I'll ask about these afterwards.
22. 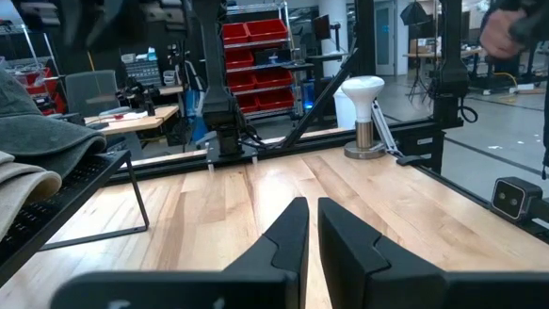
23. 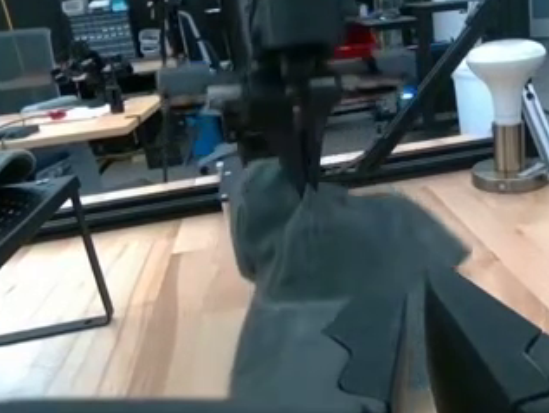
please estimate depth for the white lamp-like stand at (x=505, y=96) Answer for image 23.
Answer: approx. 0.64 metres
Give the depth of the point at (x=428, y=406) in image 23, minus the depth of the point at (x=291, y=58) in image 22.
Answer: -3.61 metres
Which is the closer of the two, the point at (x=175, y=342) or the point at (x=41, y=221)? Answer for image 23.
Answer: the point at (x=41, y=221)
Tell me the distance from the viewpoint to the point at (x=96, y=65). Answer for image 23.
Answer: approx. 2.72 metres
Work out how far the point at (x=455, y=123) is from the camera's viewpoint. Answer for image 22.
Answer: approx. 0.85 metres
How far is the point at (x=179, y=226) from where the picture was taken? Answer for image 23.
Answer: approx. 0.74 metres
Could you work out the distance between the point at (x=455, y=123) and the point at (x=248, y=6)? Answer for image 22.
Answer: approx. 3.62 metres
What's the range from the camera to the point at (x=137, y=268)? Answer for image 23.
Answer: approx. 0.64 metres
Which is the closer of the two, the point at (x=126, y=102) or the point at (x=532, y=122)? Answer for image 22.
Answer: the point at (x=126, y=102)
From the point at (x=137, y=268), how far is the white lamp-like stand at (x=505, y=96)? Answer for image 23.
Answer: approx. 0.46 metres
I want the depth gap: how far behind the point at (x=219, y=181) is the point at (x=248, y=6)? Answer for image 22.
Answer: approx. 3.21 metres
